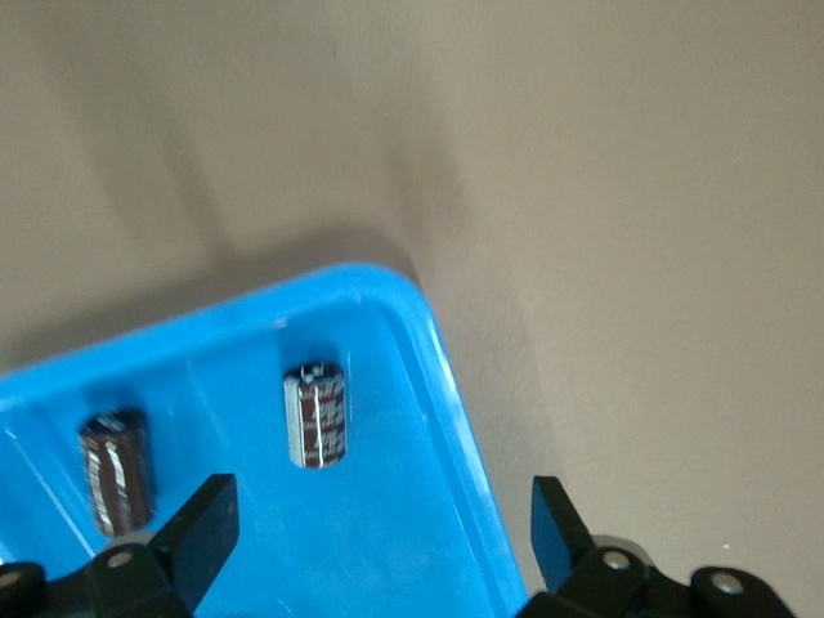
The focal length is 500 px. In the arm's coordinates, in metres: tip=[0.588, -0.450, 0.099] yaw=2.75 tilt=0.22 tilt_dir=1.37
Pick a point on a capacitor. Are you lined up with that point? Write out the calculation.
Capacitor: at (313, 385)
Spot straight below the gripper: (387, 373)
Offset right in the image ≈ -0.036 m
Offset up in the image ≈ 0.003 m
Image right, in the arm's axes = (cos(yaw), sin(yaw)) = (cos(2.75), sin(2.75)) = (-0.924, 0.382)
Image up, in the arm's axes = (-sin(yaw), cos(yaw)) = (-0.382, -0.924)
Move = offset right * image right + offset up * image up = -0.036 * (-0.924, 0.382) + 0.003 * (-0.382, -0.924) = (0.032, -0.017) m
Goal = tip + move = (0.588, -0.450) + (0.032, -0.017) = (0.620, -0.467) m
Distance to move = sqrt(0.032^2 + (-0.017)^2) = 0.036 m
Lined up (within 0.02 m)? 0.036 >= 0.02, so no
